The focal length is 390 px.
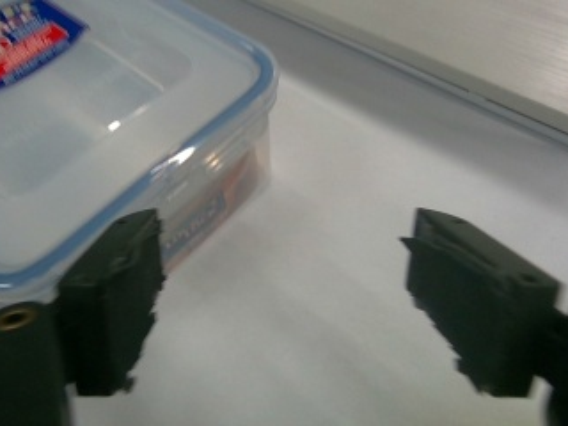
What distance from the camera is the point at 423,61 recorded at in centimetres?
21.6

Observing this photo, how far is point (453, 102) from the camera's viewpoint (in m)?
0.217

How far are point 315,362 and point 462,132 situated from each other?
139 millimetres

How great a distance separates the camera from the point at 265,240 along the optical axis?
17.9 centimetres

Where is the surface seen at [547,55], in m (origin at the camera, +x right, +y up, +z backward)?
(0.137, 0.082, -0.211)

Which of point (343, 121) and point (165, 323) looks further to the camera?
point (343, 121)

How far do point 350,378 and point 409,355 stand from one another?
0.025 meters

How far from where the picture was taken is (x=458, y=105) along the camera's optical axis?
0.215 metres

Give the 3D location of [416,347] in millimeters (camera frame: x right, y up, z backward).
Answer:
(51, -52, -155)

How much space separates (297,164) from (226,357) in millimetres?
100

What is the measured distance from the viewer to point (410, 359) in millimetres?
153

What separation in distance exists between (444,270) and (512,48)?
0.612 feet

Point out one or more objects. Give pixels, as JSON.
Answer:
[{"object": "box", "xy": [55, 134]}]

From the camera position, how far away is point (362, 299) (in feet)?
0.540

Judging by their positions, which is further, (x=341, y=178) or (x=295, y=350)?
(x=341, y=178)

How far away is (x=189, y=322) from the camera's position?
0.530 ft

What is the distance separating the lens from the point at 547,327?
7.0cm

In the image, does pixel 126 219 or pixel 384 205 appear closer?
pixel 126 219
